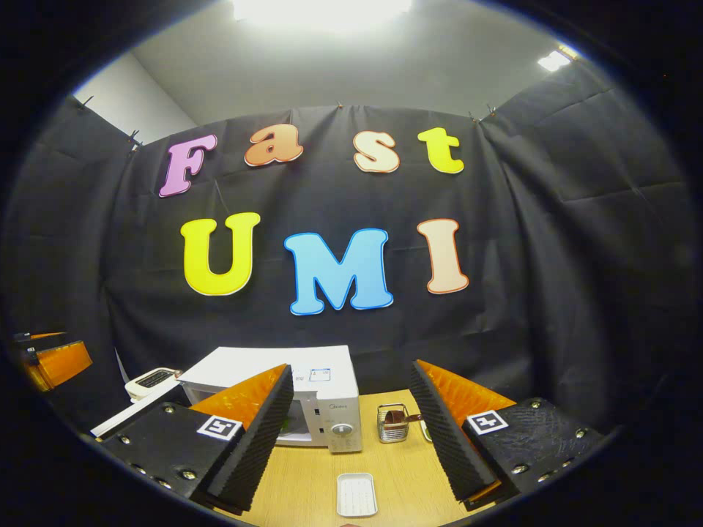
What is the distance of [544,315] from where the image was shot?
25.30 inches

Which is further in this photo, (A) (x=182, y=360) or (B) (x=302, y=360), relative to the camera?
(A) (x=182, y=360)

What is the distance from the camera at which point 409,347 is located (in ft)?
2.511

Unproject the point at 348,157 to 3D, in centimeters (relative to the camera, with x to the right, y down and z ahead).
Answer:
(-0.8, -45.5, 79.7)

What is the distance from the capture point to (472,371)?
0.759 meters

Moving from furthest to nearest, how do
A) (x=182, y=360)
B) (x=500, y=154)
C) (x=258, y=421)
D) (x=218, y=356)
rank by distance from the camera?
(x=500, y=154)
(x=182, y=360)
(x=218, y=356)
(x=258, y=421)

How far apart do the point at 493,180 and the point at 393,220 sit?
1.777 ft

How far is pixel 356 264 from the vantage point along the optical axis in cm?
77.8

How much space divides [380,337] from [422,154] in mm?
833

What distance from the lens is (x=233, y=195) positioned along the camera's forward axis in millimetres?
722

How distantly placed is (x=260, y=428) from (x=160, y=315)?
897mm

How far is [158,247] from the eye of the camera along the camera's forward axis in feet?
2.166

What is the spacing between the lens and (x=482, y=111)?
0.888m

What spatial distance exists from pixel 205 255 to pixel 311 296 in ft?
1.327

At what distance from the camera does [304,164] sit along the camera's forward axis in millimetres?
768

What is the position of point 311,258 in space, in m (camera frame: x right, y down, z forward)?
(-0.131, -0.021, 0.759)

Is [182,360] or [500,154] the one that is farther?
[500,154]

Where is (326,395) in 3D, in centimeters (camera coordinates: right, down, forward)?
(-4.5, 27.6, 36.6)

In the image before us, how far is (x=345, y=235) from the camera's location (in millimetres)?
778

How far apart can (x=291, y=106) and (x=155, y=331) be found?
1222 millimetres

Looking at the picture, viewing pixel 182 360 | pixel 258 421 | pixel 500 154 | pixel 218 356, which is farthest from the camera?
pixel 500 154

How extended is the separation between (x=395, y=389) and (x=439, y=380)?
776mm
